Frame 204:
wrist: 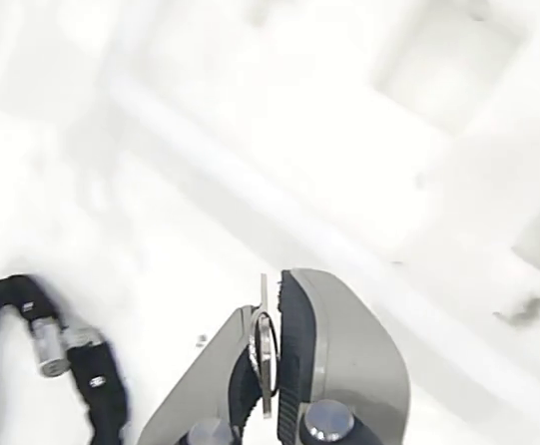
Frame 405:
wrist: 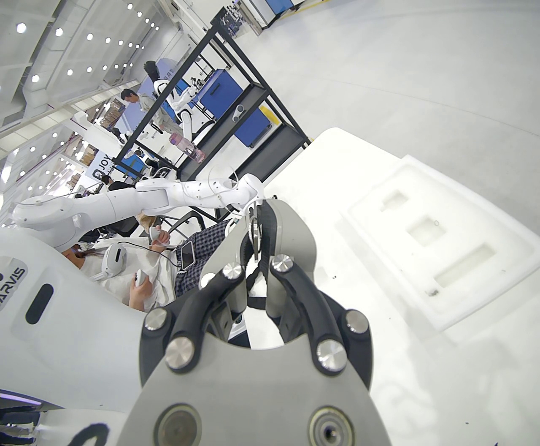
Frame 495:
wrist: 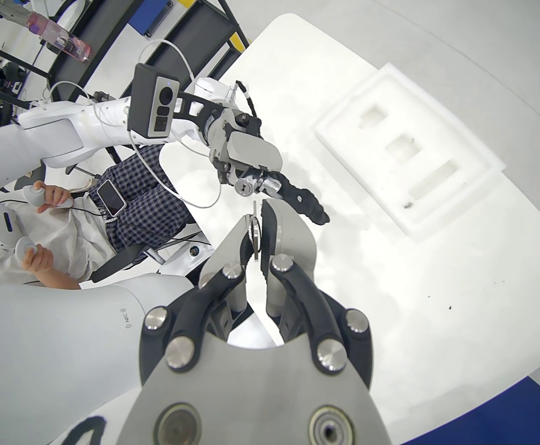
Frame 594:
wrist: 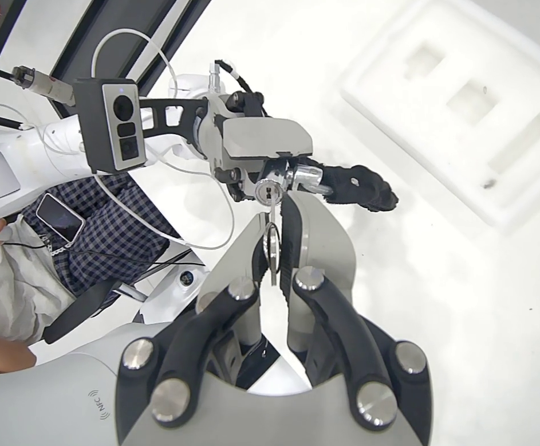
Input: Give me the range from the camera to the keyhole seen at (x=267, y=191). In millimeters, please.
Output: 168 mm.
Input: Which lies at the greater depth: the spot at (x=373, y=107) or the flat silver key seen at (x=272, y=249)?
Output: The spot at (x=373, y=107).
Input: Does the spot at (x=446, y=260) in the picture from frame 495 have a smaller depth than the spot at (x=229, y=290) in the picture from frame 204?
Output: No.
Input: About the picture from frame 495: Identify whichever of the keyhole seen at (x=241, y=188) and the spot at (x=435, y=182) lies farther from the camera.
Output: The spot at (x=435, y=182).
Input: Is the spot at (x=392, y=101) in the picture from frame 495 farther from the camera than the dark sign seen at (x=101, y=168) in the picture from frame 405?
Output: No.
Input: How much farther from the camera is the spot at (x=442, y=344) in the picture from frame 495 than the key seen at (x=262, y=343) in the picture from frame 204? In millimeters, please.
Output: 264 mm.
